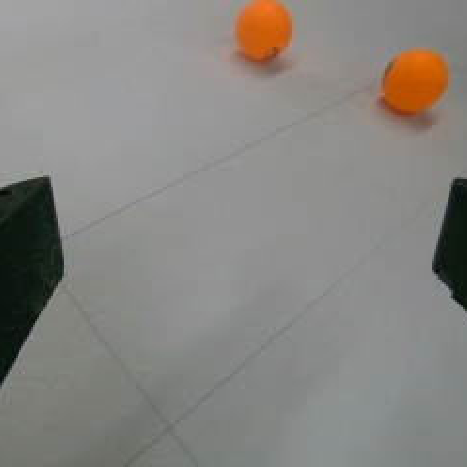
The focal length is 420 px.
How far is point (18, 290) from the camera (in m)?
0.079
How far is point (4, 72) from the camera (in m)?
0.260
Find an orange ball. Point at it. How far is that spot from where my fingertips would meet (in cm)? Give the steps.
Where the fingertips would meet: pixel (240, 215), depth ≈ 10.8 cm
Orange ball: pixel (265, 24), depth ≈ 28.3 cm
Ahead = object depth - fingertip depth = 28.3 - 10.8 = 17.5 cm
Right of the fingertips ≈ 2.5 cm
Down from the fingertips ≈ -13.7 cm
Total distance = sqrt(ahead^2 + right^2 + down^2) = sqrt(17.5^2 + 2.5^2 + (-13.7)^2) = 22.4 cm
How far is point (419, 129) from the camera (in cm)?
28.3
